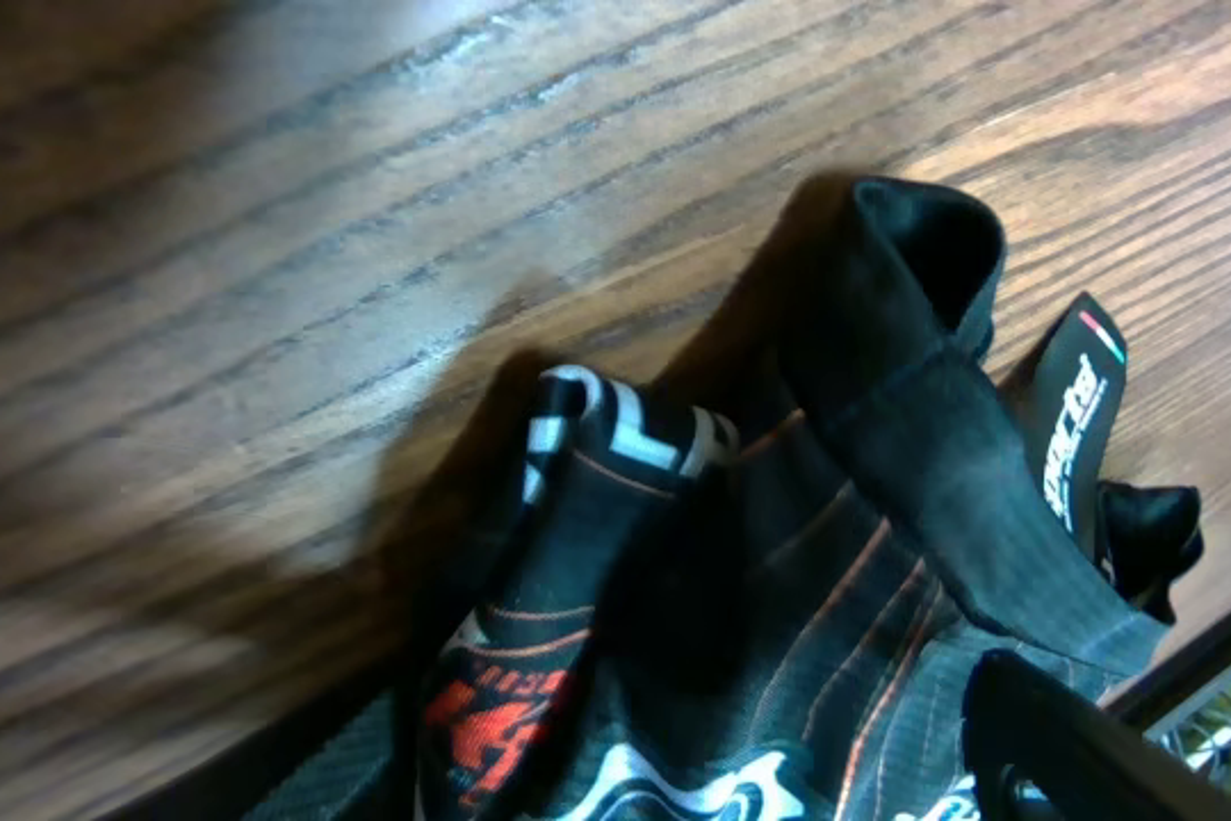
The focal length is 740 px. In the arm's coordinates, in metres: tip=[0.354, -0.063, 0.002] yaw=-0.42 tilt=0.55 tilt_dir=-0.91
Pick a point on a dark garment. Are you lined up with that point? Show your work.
Dark garment: at (783, 548)
Spot straight below the gripper: (699, 674)
Error right in the image ≈ 0.007 m
Error up in the image ≈ 0.025 m
Image right, in the arm's axes = (cos(yaw), sin(yaw)) = (cos(-0.42), sin(-0.42)) = (0.913, -0.408)
Image up, in the arm's axes = (-sin(yaw), cos(yaw)) = (0.408, 0.913)
Move = error right × image right + error up × image up = 0.007 × (0.913, -0.408) + 0.025 × (0.408, 0.913) = (0.017, 0.020) m
Target = tip + move = (0.354, -0.063) + (0.017, 0.020) = (0.371, -0.043) m
Length of the move = √(0.017² + 0.020²) = 0.026 m
Lined up (within 0.02 m)? 0.026 ≥ 0.02, so no
